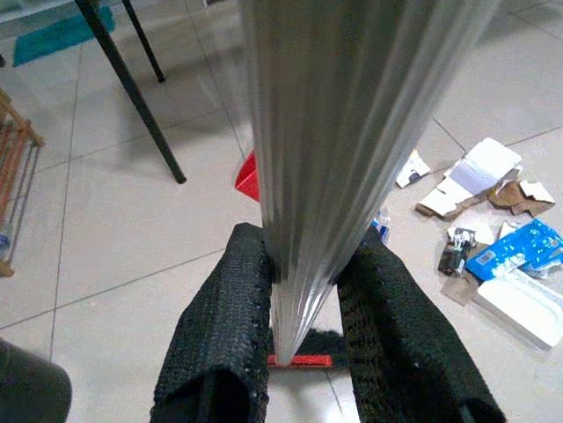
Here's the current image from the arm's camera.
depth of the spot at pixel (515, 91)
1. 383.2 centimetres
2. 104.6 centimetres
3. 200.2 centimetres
2
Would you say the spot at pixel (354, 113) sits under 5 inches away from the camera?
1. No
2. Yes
2
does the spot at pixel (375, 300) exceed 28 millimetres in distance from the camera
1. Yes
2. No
1
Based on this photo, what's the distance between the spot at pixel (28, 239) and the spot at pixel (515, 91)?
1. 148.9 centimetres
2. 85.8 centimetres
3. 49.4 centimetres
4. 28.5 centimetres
1
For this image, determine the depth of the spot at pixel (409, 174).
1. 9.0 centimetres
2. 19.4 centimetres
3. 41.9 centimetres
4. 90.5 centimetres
4
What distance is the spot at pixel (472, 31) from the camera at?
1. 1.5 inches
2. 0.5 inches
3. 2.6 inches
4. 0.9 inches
3
